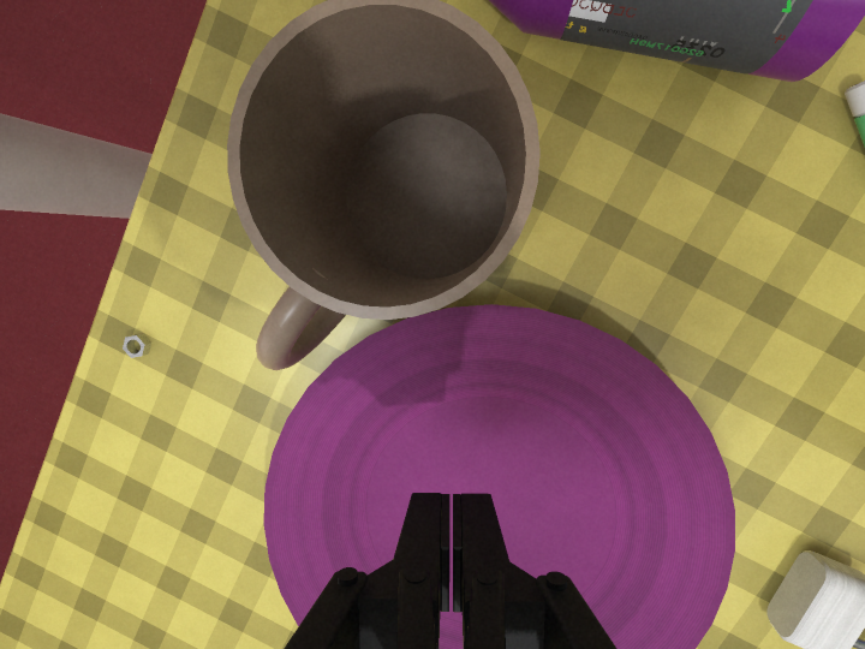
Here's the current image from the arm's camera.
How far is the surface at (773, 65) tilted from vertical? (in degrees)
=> 7°
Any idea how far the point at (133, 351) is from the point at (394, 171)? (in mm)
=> 144 mm
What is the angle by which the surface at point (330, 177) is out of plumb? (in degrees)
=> 0°
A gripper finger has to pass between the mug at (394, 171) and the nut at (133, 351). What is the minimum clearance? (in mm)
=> 89 mm
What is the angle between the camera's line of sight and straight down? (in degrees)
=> 11°
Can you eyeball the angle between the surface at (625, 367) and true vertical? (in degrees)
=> 68°
